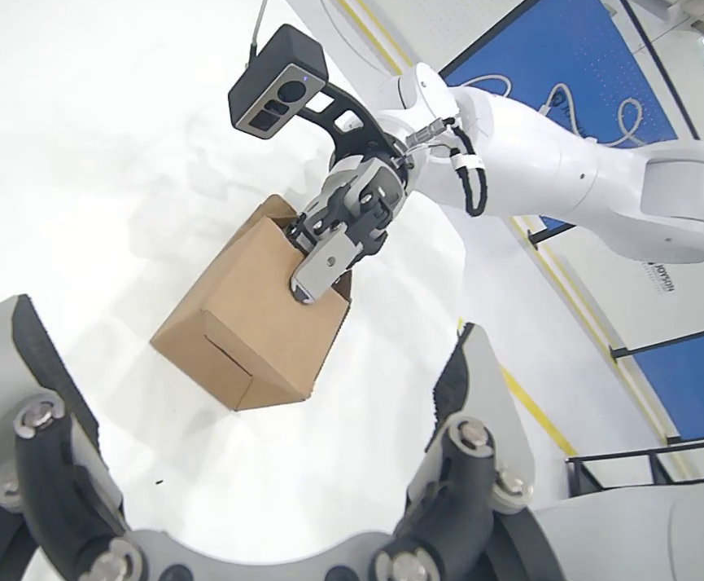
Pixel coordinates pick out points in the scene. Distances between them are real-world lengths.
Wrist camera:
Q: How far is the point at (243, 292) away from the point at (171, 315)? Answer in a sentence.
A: The Euclidean distance from the point at (243, 292) to the point at (171, 315) measures 0.070 m.
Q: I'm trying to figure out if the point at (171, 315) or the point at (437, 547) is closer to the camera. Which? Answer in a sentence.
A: Looking at the point at (171, 315) and the point at (437, 547), what sits nearer the lens is the point at (437, 547).
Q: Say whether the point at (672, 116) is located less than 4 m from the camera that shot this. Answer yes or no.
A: yes
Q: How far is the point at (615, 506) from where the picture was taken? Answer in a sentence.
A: Relative to the camera, the point at (615, 506) sits at a depth of 0.473 m.
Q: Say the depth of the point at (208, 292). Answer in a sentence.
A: The point at (208, 292) sits 0.208 m from the camera.
